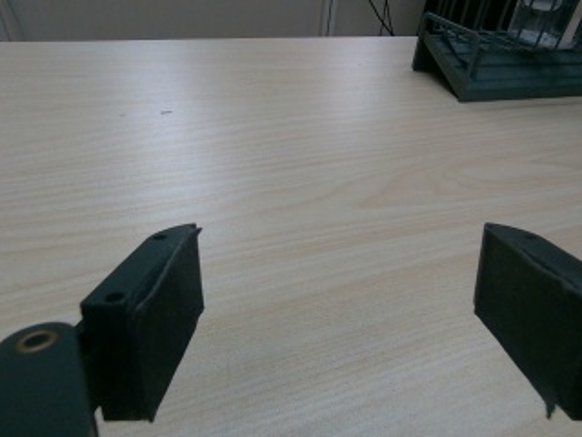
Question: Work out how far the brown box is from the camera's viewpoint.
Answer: I'd need a view that shows the brown box, and this one doesn't.

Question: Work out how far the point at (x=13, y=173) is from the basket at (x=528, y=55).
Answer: 48.8 centimetres.

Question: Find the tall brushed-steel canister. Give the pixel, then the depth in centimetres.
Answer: I can't find the tall brushed-steel canister in this picture.

